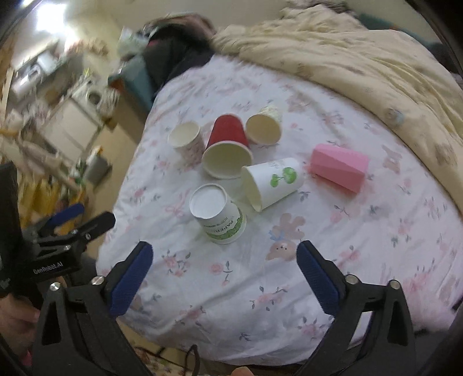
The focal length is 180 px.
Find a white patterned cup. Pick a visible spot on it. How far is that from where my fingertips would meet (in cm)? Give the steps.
Where the fingertips would meet: at (226, 241), depth ≈ 12.9 cm
White patterned cup: at (185, 138), depth ≈ 32.5 cm
Ahead = object depth - fingertip depth = 32.5 - 12.9 = 19.6 cm
Right of the fingertips ≈ -7.6 cm
Down from the fingertips ≈ -13.9 cm
Total distance = √(ahead² + right² + down²) = √(19.6² + (-7.6)² + (-13.9)²) = 25.2 cm
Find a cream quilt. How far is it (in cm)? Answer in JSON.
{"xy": [298, 50], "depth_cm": 39.0}
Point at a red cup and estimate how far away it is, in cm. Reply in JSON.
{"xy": [227, 151], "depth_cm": 28.9}
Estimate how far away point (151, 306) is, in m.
0.232
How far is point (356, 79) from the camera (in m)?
0.275
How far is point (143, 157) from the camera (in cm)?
42.3
